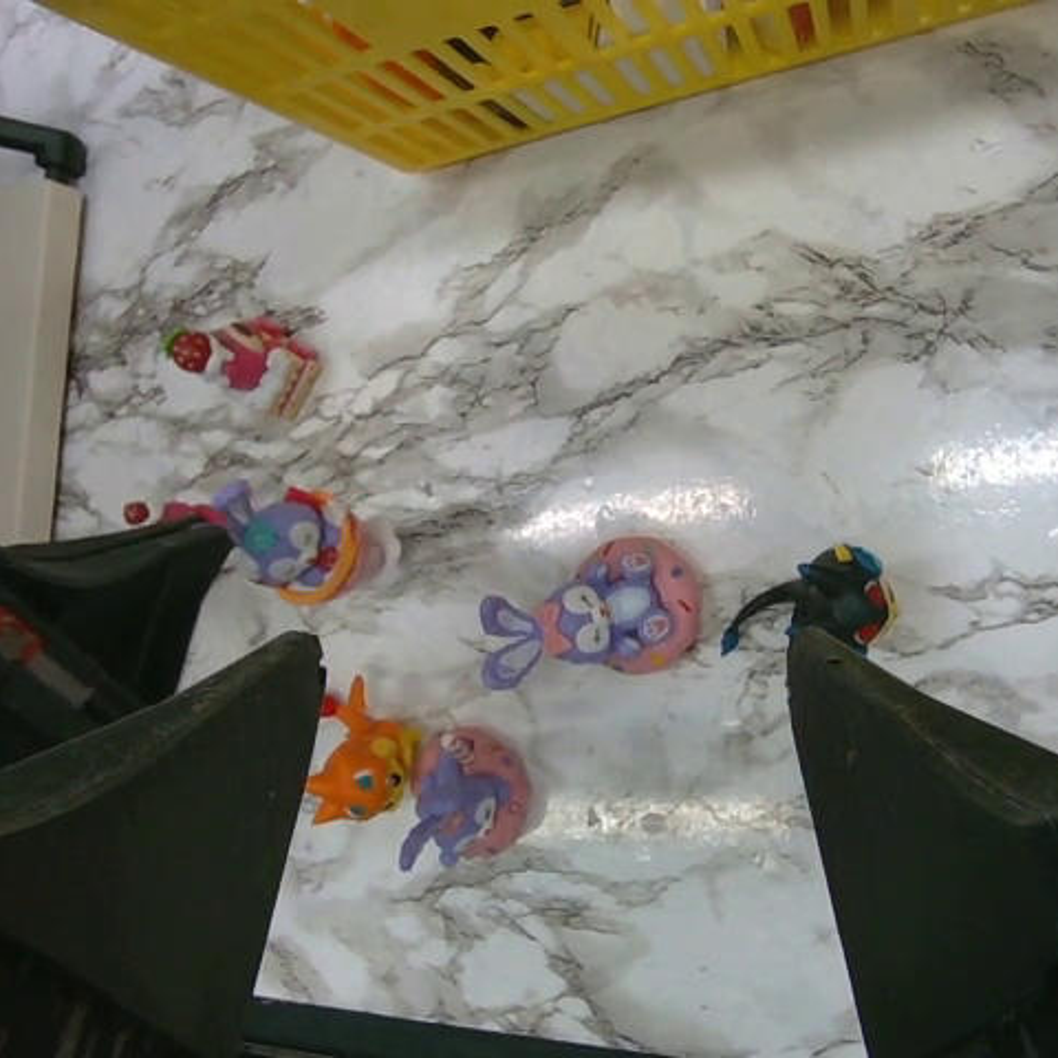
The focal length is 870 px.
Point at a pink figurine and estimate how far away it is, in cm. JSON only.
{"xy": [254, 358], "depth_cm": 44.4}
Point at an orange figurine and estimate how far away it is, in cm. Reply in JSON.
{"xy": [362, 783], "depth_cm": 39.6}
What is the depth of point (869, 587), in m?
0.32
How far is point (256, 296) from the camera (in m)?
0.50
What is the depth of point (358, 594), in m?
0.47
